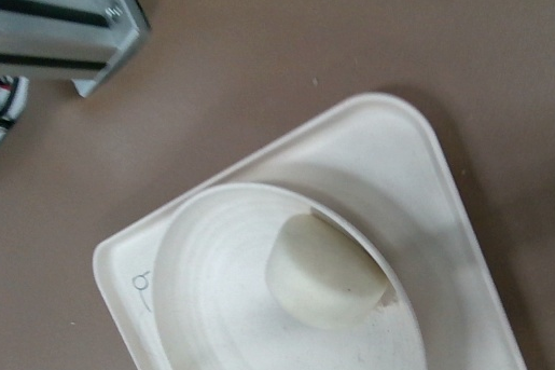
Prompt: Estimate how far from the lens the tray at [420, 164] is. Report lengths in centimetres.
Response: 20.7 centimetres

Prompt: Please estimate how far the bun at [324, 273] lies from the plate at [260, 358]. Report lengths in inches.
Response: 4.7 inches

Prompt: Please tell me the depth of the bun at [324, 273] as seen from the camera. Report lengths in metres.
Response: 0.212 metres

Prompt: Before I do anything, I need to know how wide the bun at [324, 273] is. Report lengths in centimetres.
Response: 6.2 centimetres

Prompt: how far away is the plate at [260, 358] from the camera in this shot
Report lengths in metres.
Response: 0.298 metres

